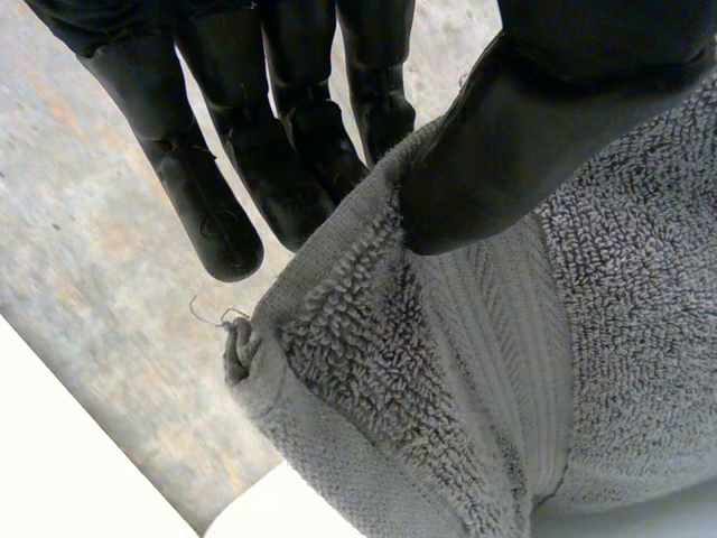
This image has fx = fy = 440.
Q1. What's the camera depth reading for point (157, 281)? Answer in cm.
A1. It's about 62.2 centimetres away.

Q2. Say which is more distant from the camera: point (93, 508) or point (143, 376).
A2. That's point (143, 376).

Q3. Camera-to-concrete floor at (101, 280) range? Answer in cm.
A3. 60.5 centimetres from the camera.

Q4. What's the distance to point (9, 423) from the camera position? Answer in cm.
A4. It's roughly 53.0 centimetres from the lens.

Q5. Distance from camera to point (96, 291): does it exceed 28 centimetres? True or false?
A5. True

Q6. How far away does point (7, 417) sit from the point where this was shot? Answer in cm.
A6. Roughly 53.2 centimetres from the viewpoint.

Q7. distance point (9, 423) and the concrete floor at (101, 280)
Answer in cm.
A7. It comes to 19.9 centimetres.

Q8. How far from the camera would you say point (56, 71) is? Answer in cm.
A8. Roughly 57.7 centimetres from the viewpoint.

